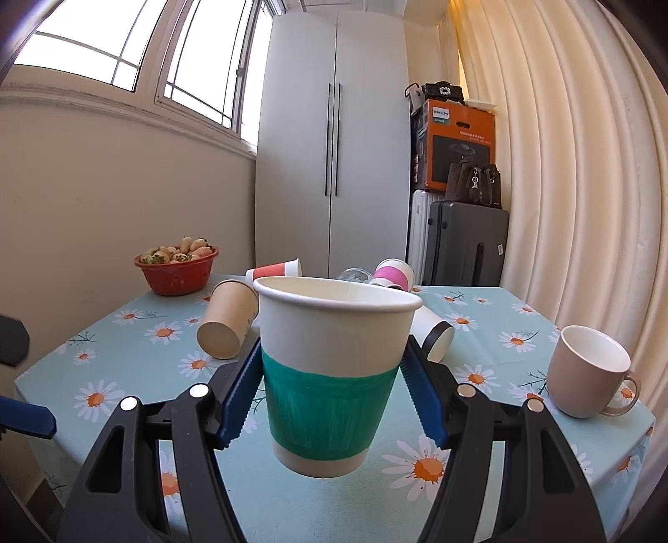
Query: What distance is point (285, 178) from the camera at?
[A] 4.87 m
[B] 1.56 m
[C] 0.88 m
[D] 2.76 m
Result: B
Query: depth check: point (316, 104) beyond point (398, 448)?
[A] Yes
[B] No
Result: A
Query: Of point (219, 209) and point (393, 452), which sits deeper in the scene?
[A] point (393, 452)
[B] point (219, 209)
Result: B
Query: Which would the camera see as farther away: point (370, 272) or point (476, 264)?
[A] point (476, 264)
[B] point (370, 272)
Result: B
